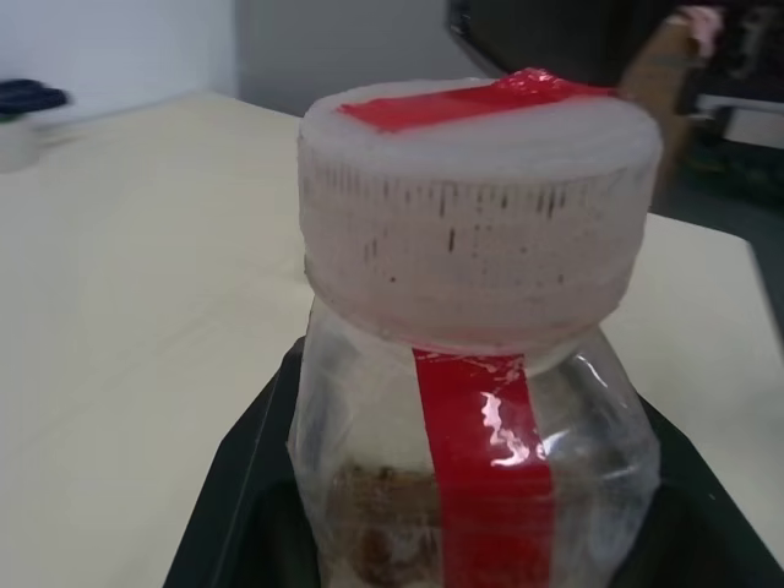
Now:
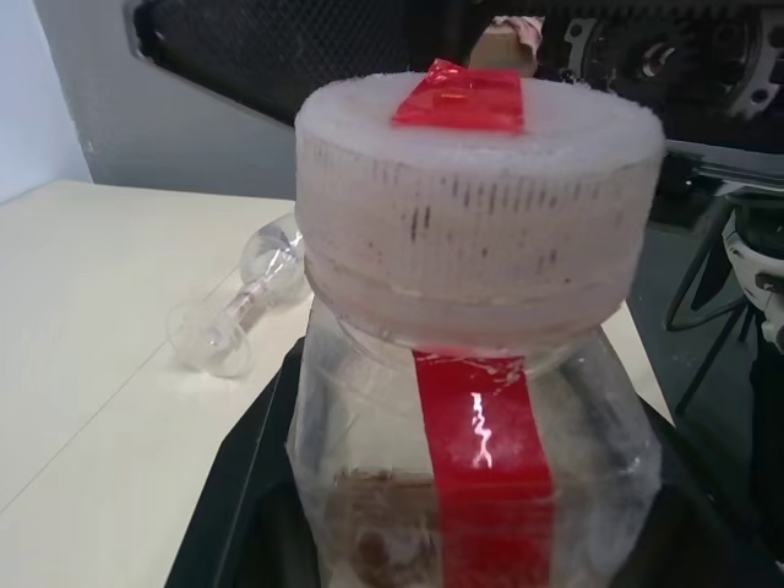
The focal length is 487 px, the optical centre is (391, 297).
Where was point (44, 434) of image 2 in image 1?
[173, 306]
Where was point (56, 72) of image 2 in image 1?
out of view
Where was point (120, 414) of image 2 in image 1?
[239, 305]
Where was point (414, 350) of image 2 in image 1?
moved
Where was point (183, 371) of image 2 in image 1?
[299, 281]
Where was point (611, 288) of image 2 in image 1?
on the gripper
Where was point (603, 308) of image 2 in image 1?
on the gripper
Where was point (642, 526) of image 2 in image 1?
on the gripper
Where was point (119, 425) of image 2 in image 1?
[237, 314]
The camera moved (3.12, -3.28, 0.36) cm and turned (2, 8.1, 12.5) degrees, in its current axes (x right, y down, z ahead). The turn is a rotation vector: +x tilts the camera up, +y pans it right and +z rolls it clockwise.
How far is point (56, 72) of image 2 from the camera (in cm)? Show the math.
Match in image 1: out of view, so can't triangulate
Estimated depth ≈ 70.2 cm
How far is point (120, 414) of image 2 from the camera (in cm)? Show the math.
Match in image 1: (239, 305)
Lens distortion: small
Without the rotation = (239, 305) rotated by (-2, -8.1, -12.5) degrees = (167, 365)
Parallax in y = 365 - 414 = -49 px
Pixels from centre = 365 - 297 = 68 px
Depth = (focal length * move down - pixels from centre * move ahead) / parallax = (487 * (-3.28) - 68 * 0.36) / (-49) = (-1597.36 - 24.48) / (-49) = -1621.84 / (-49) = 33.1 cm
